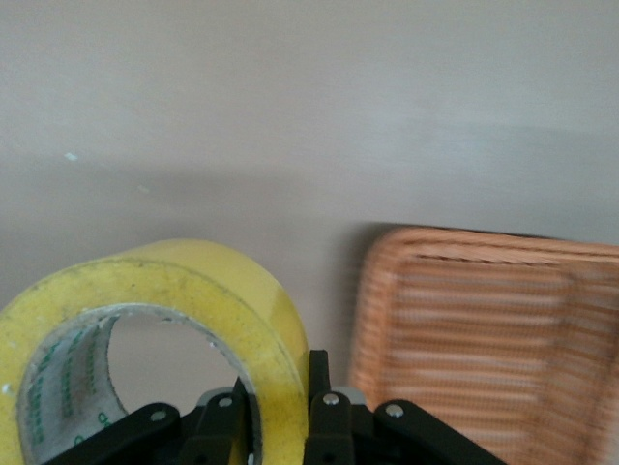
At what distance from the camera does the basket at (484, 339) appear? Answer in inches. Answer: 14.7 in
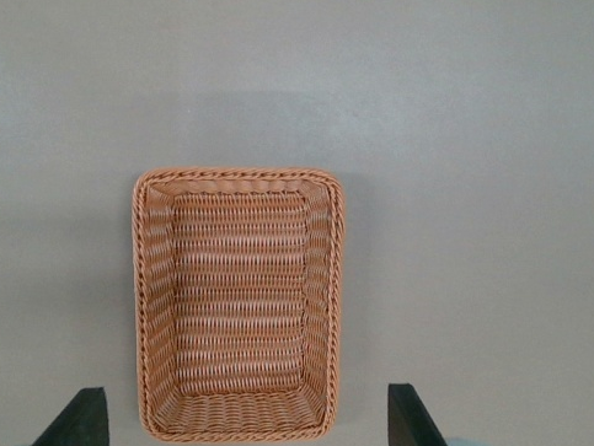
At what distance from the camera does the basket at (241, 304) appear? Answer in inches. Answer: 24.5 in
